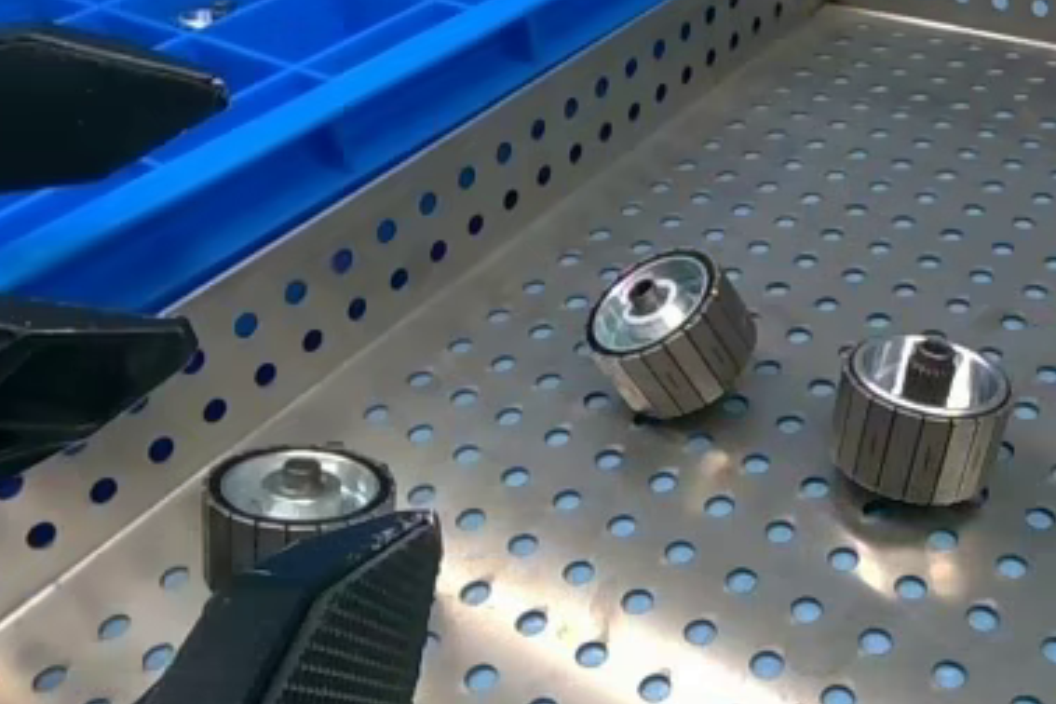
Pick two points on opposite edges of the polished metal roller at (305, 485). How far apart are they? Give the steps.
True span ≈ 3.7 cm
Endpoints: (206, 531), (366, 458)
Span in pixels = √((366 - 206)² + (531 - 458)²) = 176 px
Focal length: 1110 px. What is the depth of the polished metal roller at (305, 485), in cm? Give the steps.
Distance from the camera = focal length · true span / span in pixels = 1110 · 3.7 / 176 = 23.3 cm
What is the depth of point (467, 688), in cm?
22.4
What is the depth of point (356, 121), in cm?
31.5
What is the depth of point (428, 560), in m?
0.100
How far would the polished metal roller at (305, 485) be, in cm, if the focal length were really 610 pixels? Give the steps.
Distance from the camera = focal length · true span / span in pixels = 610 · 3.7 / 176 = 12.8 cm
